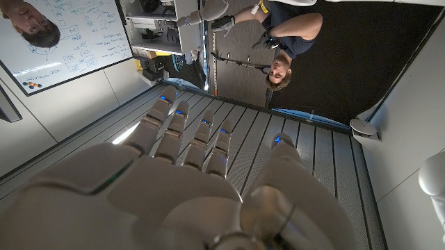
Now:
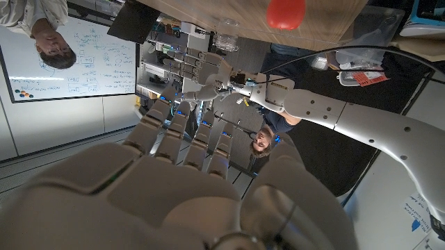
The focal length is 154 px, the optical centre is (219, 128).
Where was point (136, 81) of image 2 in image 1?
[129, 42]
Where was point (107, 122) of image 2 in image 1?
[118, 95]
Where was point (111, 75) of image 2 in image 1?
[102, 42]
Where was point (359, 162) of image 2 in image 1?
[392, 68]
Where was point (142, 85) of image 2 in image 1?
[137, 45]
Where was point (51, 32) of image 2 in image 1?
[20, 4]
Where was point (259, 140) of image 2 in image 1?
[275, 71]
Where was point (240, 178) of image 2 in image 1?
[258, 119]
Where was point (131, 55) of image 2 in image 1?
[113, 11]
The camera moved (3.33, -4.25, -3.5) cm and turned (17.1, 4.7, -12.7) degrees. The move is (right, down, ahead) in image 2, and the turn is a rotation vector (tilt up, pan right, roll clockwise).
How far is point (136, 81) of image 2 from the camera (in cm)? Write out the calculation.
In image 1: (129, 42)
Lens distortion: small, but non-square pixels can throw off triangulation
Depth by eye ≈ 228.7 cm
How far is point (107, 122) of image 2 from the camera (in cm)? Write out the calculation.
In image 1: (118, 95)
Lens distortion: small
Corrected for the turn = (118, 95) rotated by (-17.1, -4.7, 12.7) degrees = (109, 118)
Parallax in y = 118 - 122 = -4 px, too small to triangulate
Depth by eye ≈ 229.1 cm
